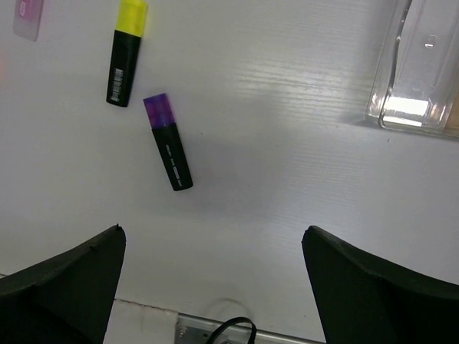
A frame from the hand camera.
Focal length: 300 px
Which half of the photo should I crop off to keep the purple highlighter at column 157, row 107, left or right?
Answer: right
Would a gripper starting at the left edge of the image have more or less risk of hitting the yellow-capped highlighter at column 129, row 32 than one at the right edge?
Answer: more
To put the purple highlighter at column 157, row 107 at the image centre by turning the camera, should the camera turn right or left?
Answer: left
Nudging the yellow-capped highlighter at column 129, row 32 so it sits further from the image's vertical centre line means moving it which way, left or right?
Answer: left
